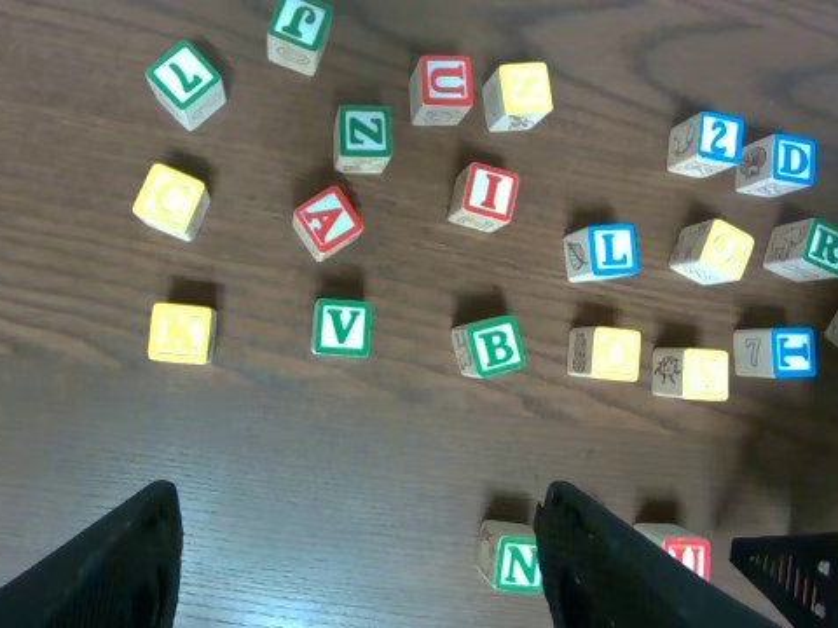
(1) Relative to where the hand is now, is the wooden block near 776,173 left or right?
Solution: Right, I think.
(2) from the fingertips, is the green-faced cube near 341,320 under 400 mm away
Yes or no?
Solution: Yes
(3) How far does the hand need to go straight ahead to be even with the wooden block near 776,173?
Solution: About 284 mm, forward only.
